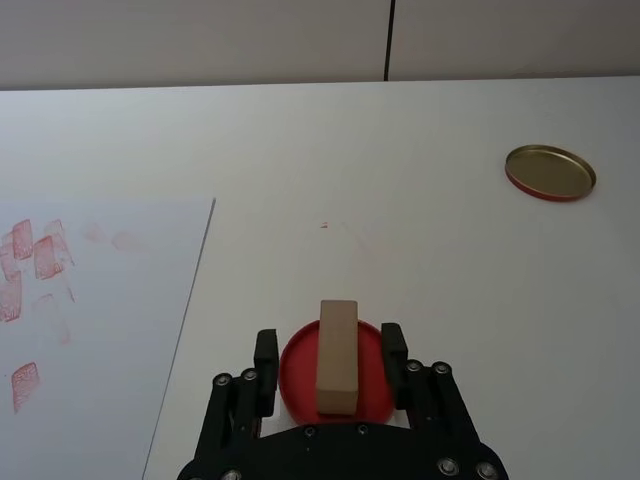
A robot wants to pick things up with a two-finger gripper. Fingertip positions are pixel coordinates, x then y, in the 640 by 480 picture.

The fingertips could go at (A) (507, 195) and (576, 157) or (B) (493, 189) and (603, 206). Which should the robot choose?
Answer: A

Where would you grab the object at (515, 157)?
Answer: [[492, 157], [604, 198]]

